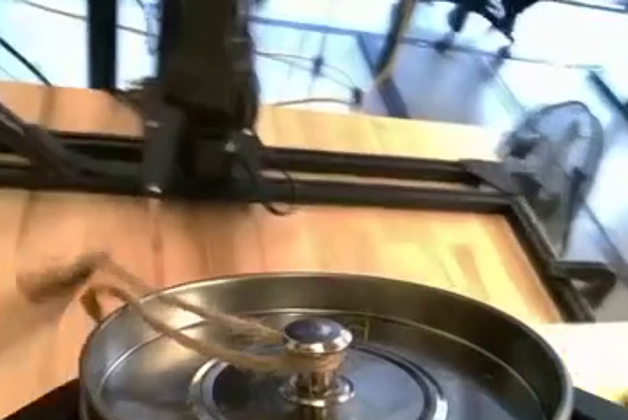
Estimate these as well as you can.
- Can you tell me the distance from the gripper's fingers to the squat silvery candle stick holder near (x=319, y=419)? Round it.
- approx 2 centimetres
